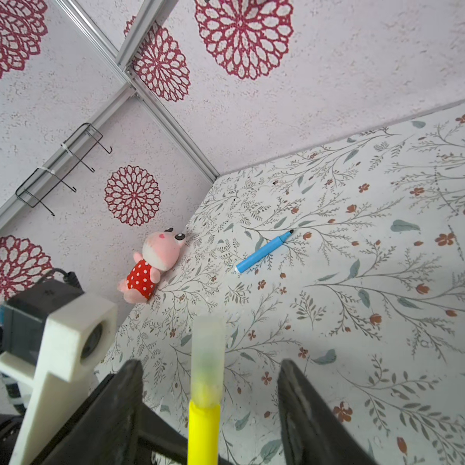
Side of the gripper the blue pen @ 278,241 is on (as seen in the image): right
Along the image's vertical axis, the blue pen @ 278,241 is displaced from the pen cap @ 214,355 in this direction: up.
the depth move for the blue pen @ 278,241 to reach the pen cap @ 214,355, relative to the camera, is closer
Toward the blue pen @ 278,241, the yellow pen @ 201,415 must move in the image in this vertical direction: up.
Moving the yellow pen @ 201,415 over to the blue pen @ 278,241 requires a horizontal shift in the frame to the right.
